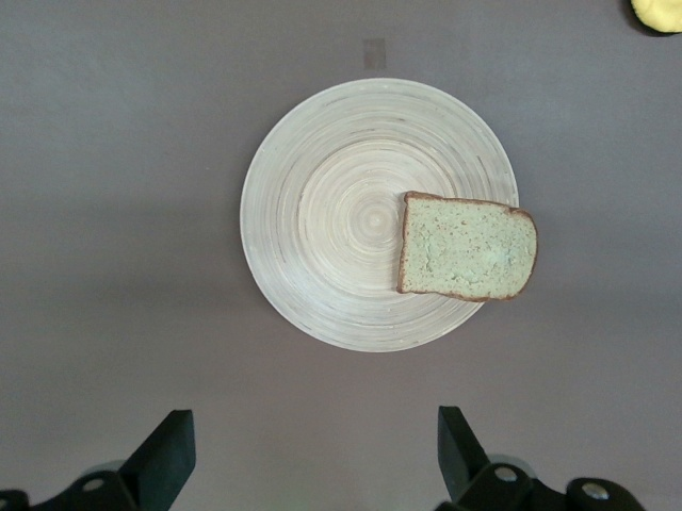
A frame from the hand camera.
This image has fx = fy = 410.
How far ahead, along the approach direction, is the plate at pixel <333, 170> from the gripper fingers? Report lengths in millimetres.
307 millimetres in the pointing direction.
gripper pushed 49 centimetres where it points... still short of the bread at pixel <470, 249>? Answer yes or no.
No
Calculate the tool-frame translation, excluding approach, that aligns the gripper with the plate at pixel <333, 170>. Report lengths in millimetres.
The gripper should go 3 millimetres to the left and 135 millimetres up.
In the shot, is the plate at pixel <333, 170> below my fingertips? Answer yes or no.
No.
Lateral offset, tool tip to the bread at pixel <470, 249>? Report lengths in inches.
It's 5.8 inches to the right.
